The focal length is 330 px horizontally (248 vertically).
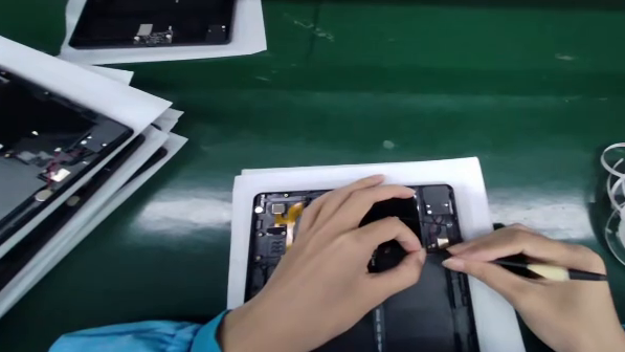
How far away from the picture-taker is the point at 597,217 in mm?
240

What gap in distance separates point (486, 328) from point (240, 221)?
0.202 meters

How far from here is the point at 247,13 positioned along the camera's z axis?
351 millimetres

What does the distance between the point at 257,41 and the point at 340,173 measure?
214 mm

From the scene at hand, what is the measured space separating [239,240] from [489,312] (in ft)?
0.631

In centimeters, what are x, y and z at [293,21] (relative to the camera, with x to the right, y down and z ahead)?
(-2.2, -22.4, 33.9)

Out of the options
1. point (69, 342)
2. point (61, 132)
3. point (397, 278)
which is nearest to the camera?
point (397, 278)

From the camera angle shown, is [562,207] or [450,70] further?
[450,70]

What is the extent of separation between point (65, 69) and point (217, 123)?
0.120 meters

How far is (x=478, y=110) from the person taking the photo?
268 millimetres

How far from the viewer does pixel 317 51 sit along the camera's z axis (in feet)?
1.062

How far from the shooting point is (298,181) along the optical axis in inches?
10.78

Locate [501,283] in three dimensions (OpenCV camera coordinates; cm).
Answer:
(12.2, 9.2, 20.9)

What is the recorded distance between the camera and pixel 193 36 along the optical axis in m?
0.355

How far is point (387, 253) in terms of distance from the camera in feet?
0.835

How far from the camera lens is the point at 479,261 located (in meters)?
0.215

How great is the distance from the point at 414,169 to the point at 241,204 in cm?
13.9

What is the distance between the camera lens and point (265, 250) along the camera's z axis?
10.83 inches

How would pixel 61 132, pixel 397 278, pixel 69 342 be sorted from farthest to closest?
pixel 61 132
pixel 69 342
pixel 397 278

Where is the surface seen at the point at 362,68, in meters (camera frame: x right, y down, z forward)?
(0.049, -0.141, 0.306)

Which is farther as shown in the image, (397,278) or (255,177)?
(255,177)

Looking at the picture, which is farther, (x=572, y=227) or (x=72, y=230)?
(x=72, y=230)

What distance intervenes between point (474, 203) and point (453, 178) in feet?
0.100
